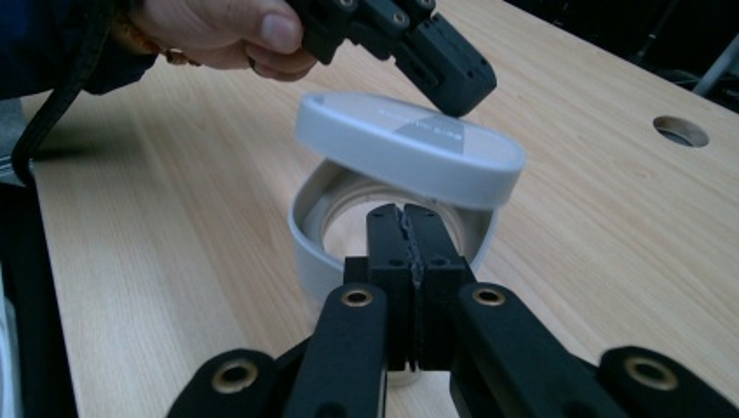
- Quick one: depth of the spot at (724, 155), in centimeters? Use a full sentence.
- Measured from the camera, the spot at (724, 155) is 34.8 centimeters away.
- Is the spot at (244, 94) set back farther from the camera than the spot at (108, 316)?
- Yes.
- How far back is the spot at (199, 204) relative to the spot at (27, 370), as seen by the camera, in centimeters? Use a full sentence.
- How much farther the spot at (199, 204) is than the spot at (27, 370) from the camera: 7.6 centimeters.
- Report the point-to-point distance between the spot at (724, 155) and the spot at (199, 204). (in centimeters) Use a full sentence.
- In the real scene, the spot at (724, 155) and the spot at (199, 204) are separated by 46.0 centimeters, point to point.
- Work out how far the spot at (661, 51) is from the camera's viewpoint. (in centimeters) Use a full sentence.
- Seen from the camera, the spot at (661, 51) lies at a depth of 171.0 centimeters.
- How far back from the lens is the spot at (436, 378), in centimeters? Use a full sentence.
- The distance from the camera to the spot at (436, 378) is 20.6 centimeters.
